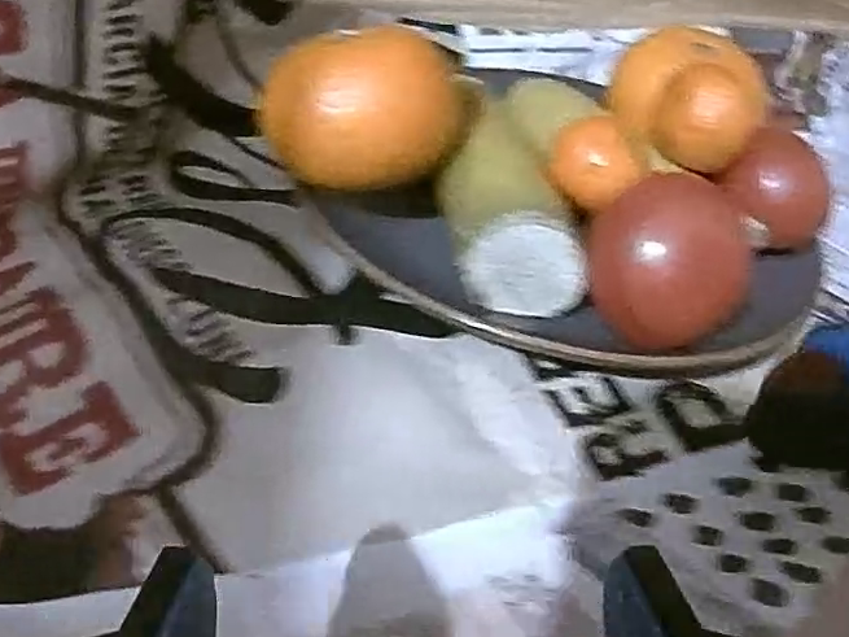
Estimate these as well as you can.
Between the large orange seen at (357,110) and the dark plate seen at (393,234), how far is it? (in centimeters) 4.3
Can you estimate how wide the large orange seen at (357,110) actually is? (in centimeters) 6.4
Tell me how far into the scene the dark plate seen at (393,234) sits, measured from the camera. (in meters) 0.246
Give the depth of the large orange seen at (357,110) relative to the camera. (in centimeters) 22.0
